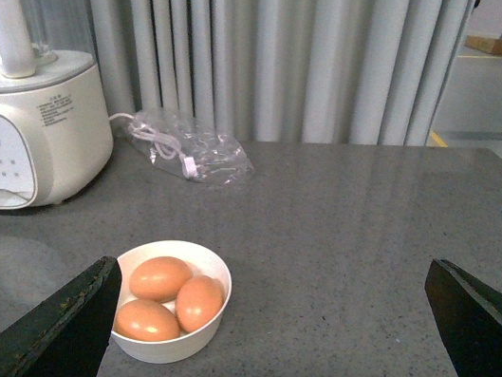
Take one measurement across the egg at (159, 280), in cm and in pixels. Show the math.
True size ≈ 5.6 cm
Edges: (129, 280), (188, 280)
Size in the image = 188 - 129 = 59 px
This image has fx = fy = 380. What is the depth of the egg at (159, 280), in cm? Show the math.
Distance from the camera = focal length * true size / size in the image = 380 * 5.6 / 59 = 36.1 cm
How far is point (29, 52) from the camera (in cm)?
43.1
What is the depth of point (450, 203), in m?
0.543
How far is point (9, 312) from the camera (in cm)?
36.2
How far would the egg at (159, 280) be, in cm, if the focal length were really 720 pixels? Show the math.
Distance from the camera = focal length * true size / size in the image = 720 * 5.6 / 59 = 68.3 cm
